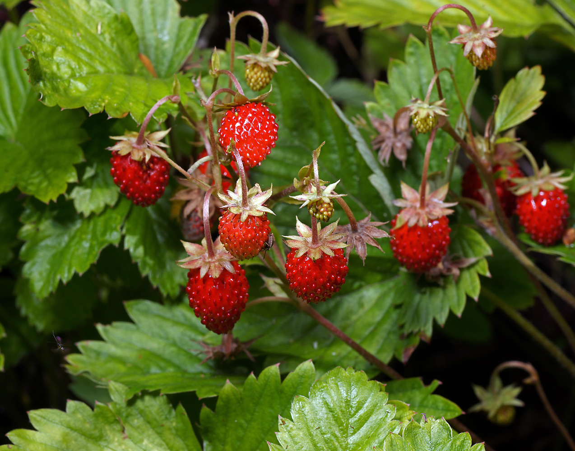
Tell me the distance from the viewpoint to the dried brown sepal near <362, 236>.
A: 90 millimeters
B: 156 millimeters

B

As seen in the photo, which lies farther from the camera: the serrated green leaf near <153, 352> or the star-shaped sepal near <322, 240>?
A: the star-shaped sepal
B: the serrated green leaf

B

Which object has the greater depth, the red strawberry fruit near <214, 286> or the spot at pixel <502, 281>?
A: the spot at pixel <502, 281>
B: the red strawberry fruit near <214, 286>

A

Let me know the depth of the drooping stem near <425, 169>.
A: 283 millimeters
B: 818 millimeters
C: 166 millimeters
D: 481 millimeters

C

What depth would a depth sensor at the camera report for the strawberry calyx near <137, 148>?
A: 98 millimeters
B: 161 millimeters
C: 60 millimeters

B

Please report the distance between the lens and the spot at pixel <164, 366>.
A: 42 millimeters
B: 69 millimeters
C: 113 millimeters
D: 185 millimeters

D

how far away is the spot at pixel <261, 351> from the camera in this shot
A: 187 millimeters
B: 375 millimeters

A

